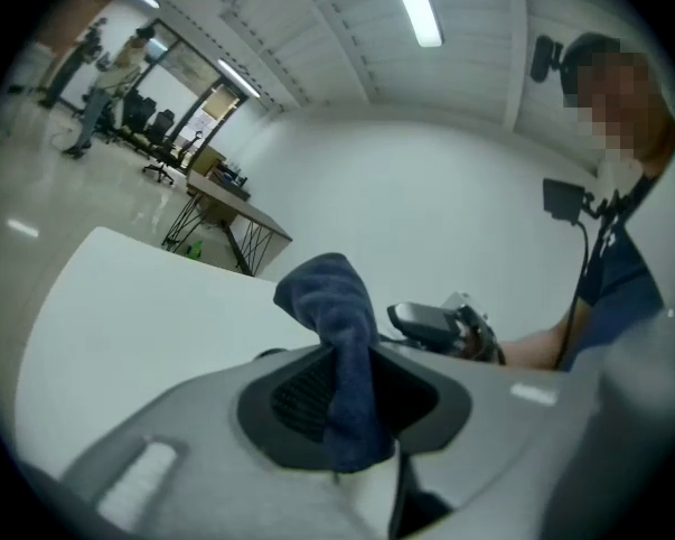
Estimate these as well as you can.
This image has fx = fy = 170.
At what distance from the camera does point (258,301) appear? About 1.3 feet
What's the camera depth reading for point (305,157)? About 6.5 feet
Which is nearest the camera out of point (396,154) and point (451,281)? Point (451,281)
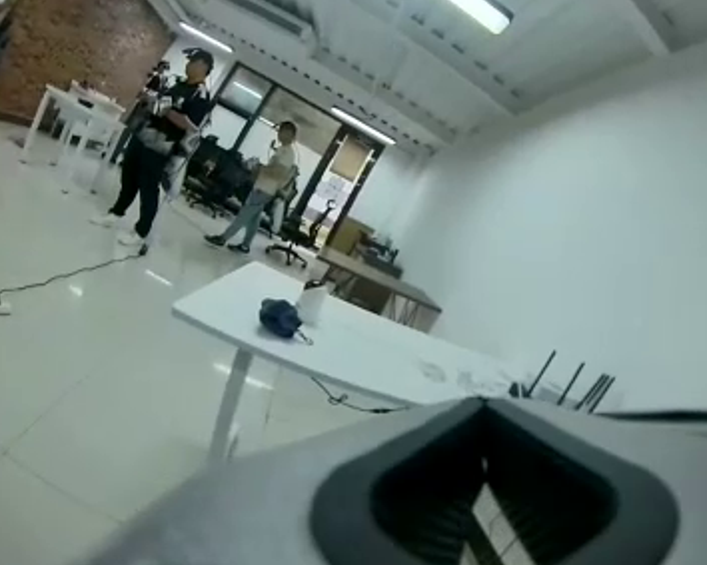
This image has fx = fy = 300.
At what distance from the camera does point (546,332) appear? About 3.9 feet
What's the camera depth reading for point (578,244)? About 3.8 feet
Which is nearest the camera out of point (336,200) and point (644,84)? Point (644,84)
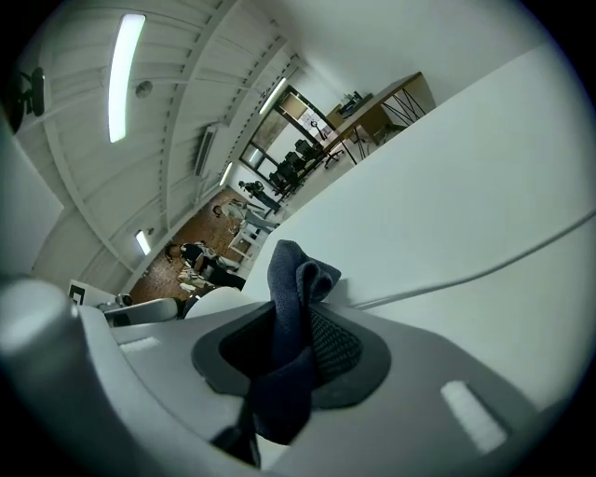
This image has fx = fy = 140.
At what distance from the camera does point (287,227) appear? About 1.4 feet
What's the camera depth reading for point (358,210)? About 0.6 feet
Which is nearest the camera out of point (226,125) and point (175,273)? Point (226,125)
